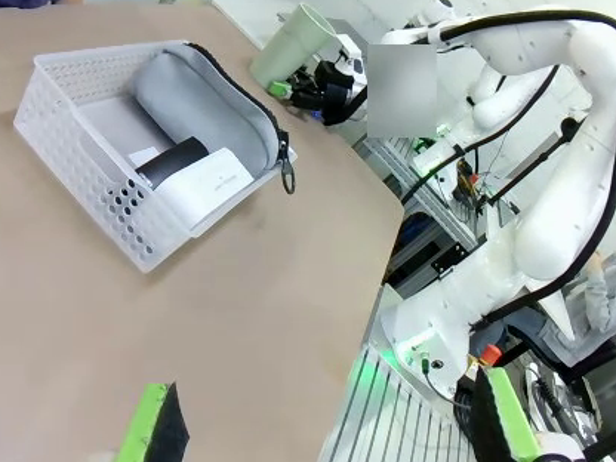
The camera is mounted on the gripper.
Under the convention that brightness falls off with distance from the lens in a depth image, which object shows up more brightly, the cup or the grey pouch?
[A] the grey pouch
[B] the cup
A
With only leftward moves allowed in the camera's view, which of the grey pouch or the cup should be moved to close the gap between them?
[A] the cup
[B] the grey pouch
A
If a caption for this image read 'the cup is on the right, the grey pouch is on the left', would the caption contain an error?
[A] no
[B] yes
A
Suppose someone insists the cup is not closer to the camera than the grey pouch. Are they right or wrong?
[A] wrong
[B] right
B
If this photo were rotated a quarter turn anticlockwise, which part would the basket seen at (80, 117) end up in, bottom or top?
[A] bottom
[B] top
A
